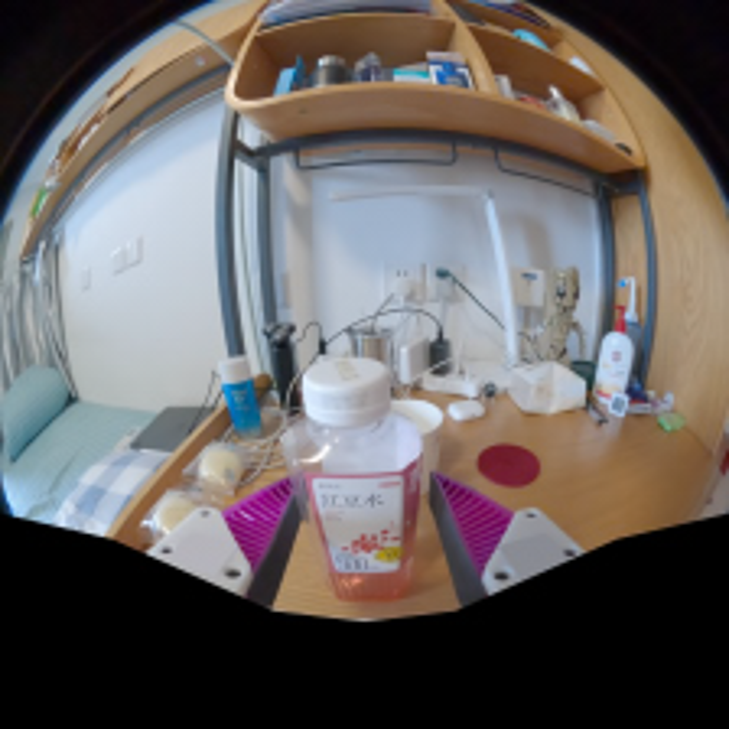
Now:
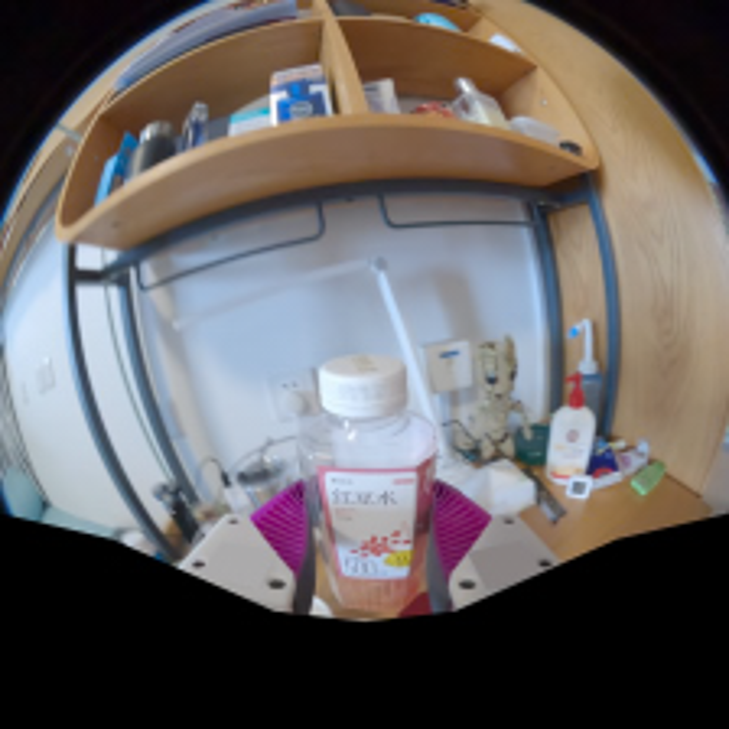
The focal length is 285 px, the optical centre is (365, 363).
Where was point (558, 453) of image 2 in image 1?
[604, 371]
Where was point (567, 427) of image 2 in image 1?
[613, 349]
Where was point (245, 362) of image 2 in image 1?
[367, 247]
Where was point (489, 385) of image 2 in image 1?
[559, 298]
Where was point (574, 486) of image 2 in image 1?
[614, 402]
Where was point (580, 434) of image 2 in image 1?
[622, 356]
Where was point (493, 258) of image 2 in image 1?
[567, 218]
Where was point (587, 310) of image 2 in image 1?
[633, 274]
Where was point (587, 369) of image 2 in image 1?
[630, 317]
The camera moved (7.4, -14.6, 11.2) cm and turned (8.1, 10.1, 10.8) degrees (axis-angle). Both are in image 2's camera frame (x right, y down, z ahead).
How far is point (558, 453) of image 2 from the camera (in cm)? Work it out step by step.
In image 1: (604, 371)
Lens distortion: too large to triangulate
Depth ~ 35.7 cm
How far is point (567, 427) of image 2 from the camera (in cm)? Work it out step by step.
In image 1: (613, 349)
Lens distortion: too large to triangulate
Depth ~ 34.0 cm
